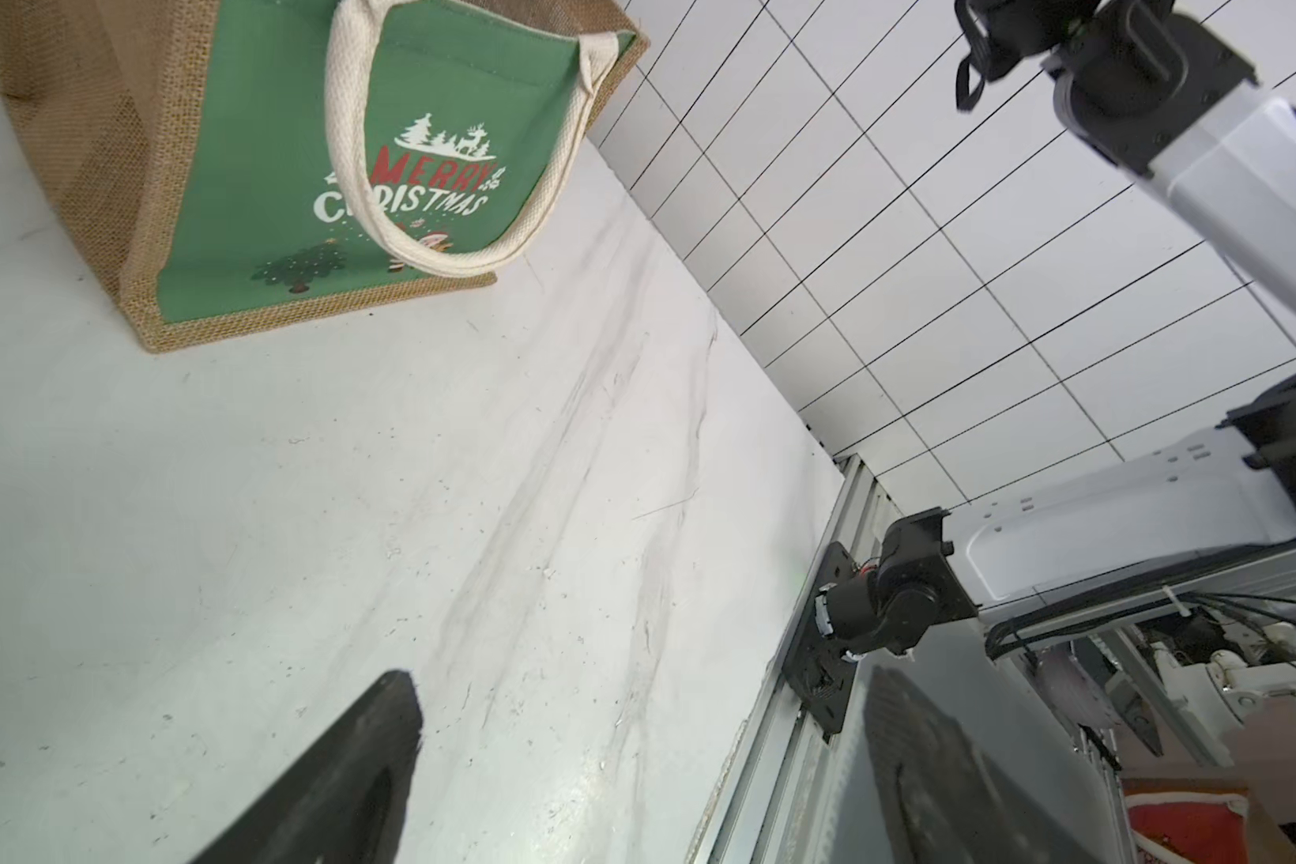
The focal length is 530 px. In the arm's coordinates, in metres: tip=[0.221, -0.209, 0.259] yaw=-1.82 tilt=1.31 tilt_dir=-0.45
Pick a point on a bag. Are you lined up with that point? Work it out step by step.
Bag: at (302, 134)
Going straight down, the gripper lands at: (302, 841)
Offset right in the picture ≈ -0.122 m
Offset up in the picture ≈ 0.210 m
Picture right, in the arm's axes = (cos(yaw), sin(yaw)) = (cos(-1.82), sin(-1.82)) = (-0.247, -0.969)
Picture up, in the arm's axes = (-sin(yaw), cos(yaw)) = (0.969, -0.247)
Move = offset right * picture right + offset up * picture up = -0.122 * (-0.247, -0.969) + 0.210 * (0.969, -0.247) = (0.234, 0.066) m
Target = tip + move = (0.221, -0.209) + (0.234, 0.066) = (0.455, -0.143) m
Length of the move = sqrt(0.234^2 + 0.066^2) = 0.243 m
Lined up (within 0.02 m)? 0.243 >= 0.02, so no
